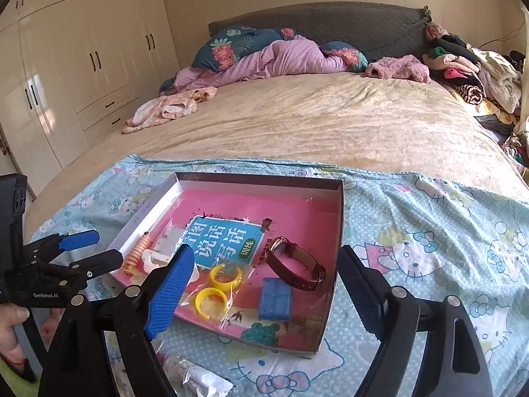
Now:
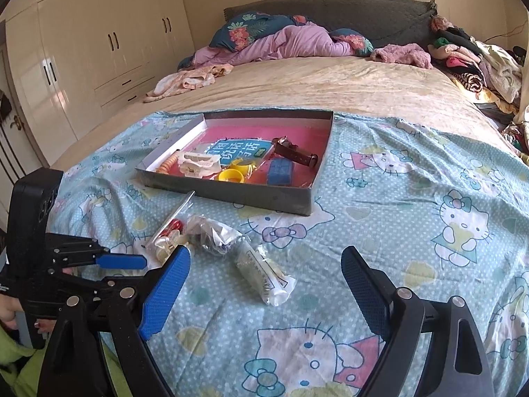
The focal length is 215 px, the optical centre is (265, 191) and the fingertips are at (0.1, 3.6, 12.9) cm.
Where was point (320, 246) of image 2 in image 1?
out of view
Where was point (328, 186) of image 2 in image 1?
[338, 310]
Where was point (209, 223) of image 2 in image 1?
[192, 380]
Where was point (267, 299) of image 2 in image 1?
out of view
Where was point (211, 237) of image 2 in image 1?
[197, 396]
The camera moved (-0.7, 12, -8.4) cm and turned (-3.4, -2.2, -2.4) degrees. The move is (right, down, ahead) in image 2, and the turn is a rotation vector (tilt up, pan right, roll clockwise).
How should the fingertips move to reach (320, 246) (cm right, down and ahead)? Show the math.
Same point in image 1: out of view, so can't triangulate
Estimated depth ≈ 20.6 cm
Right of the camera ≈ 5.6 cm
Down from the camera ≈ 5.5 cm
From the fingertips = (right, down, depth) - fingertips = (5.6, 5.5, 20.6) - (0.1, 3.6, 12.9) = (5.5, 1.9, 7.7) cm
If I closed now, would that point be between the fingertips? no
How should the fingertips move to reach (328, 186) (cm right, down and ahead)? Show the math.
Same point in image 1: (338, 310)
Lens distortion: too large to triangulate
Estimated depth ≈ 27.3 cm
Right of the camera ≈ 8.3 cm
Down from the camera ≈ -0.7 cm
From the fingertips = (right, down, depth) - fingertips = (8.3, -0.7, 27.3) - (0.1, 3.6, 12.9) = (8.2, -4.3, 14.4) cm
If I closed now, would that point be between the fingertips? no
